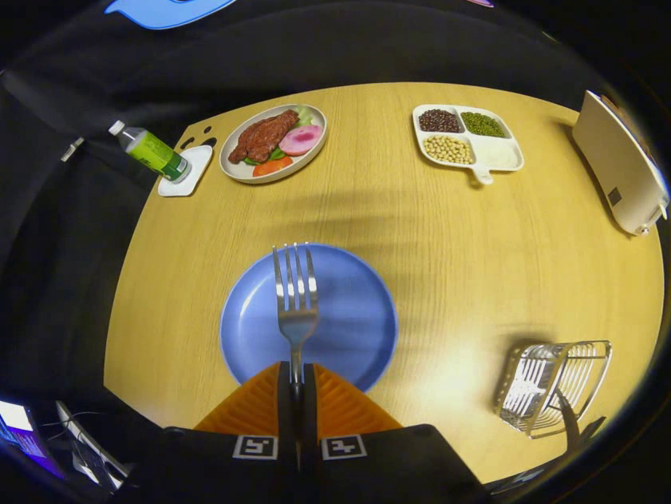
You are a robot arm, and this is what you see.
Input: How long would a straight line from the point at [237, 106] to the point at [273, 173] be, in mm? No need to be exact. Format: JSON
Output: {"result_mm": 433}
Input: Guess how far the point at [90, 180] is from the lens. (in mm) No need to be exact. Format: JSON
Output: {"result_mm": 556}
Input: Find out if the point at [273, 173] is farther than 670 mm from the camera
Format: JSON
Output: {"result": false}
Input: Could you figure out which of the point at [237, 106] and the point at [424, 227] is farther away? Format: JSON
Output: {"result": "point at [237, 106]"}
